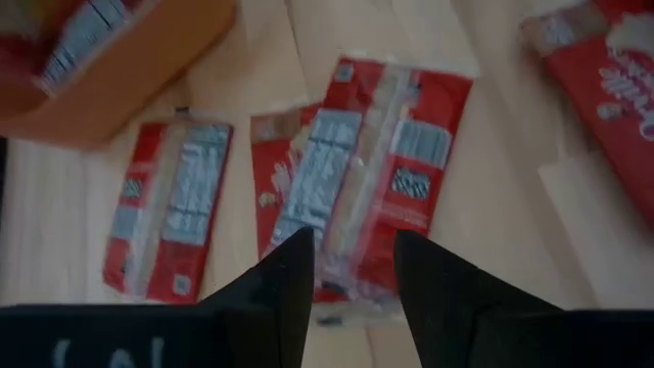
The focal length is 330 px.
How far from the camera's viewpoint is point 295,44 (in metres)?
0.30

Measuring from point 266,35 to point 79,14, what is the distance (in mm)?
210

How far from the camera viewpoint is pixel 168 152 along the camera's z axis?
0.30 metres

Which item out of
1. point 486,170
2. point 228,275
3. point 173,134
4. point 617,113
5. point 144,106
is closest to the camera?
point 617,113

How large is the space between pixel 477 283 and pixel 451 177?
176mm

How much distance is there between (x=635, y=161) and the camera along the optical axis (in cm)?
17.8

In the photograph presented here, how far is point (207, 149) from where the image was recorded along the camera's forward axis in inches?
11.61

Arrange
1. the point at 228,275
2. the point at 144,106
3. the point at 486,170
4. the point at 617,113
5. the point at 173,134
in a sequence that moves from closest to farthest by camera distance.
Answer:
the point at 617,113 < the point at 486,170 < the point at 228,275 < the point at 173,134 < the point at 144,106

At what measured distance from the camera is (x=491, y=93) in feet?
0.78

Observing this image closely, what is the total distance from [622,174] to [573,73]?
0.215 ft

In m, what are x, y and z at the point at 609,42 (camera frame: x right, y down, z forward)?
(0.169, -0.088, 0.198)

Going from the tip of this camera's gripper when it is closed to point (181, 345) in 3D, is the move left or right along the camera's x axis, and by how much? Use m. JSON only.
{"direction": "left", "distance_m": 0.026}

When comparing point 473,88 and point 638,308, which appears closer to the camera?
point 638,308

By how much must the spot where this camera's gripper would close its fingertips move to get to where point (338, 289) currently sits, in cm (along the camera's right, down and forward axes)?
(-0.4, 4.8, 10.9)

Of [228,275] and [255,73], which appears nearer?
[228,275]

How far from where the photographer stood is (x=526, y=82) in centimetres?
23.1

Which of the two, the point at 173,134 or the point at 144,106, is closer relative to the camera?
the point at 173,134

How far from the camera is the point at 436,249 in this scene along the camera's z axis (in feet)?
0.29

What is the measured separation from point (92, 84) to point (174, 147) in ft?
0.28

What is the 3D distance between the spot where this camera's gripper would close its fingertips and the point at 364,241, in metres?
0.11

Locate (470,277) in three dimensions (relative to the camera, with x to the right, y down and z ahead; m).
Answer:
(0.030, 0.019, 0.070)

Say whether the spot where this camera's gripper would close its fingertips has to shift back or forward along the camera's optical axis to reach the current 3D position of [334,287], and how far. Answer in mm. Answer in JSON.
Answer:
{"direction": "forward", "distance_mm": 111}

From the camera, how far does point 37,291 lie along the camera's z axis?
33.1 centimetres

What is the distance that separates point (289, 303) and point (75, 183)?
391mm

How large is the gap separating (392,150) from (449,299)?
16.8 centimetres

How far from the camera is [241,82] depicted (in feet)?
1.03

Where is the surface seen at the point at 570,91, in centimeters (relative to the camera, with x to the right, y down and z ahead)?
(14.6, -5.8, 19.8)
